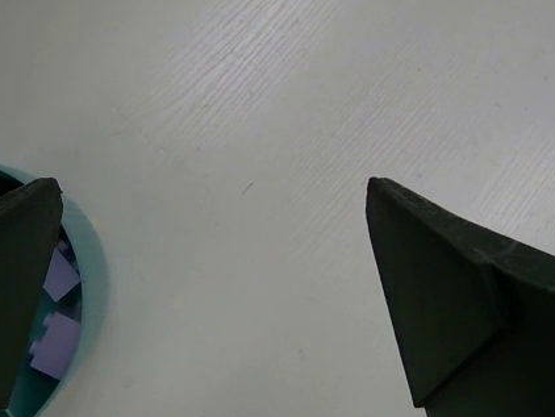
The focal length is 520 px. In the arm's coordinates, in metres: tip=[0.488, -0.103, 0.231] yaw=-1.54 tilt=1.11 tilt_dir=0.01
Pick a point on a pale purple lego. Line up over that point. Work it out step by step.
Pale purple lego: at (51, 353)
Going straight down, the gripper lands at: (212, 222)
Error right in the picture ≈ -0.088 m
Error up in the picture ≈ -0.072 m
Picture right, in the arm's axes = (cos(yaw), sin(yaw)) = (cos(-1.54), sin(-1.54)) = (0.031, -1.000)
Picture up, in the arm's axes = (-sin(yaw), cos(yaw)) = (1.000, 0.031)
Move = error right · picture right + error up · picture up = -0.088 · (0.031, -1.000) + (-0.072) · (1.000, 0.031) = (-0.075, 0.086) m
Goal = tip + move = (0.488, -0.103) + (-0.075, 0.086) = (0.413, -0.017) m
Distance to move = √((-0.075)² + 0.086²) = 0.114 m
Lined up already (within 0.02 m)? 0.114 ≥ 0.02, so no
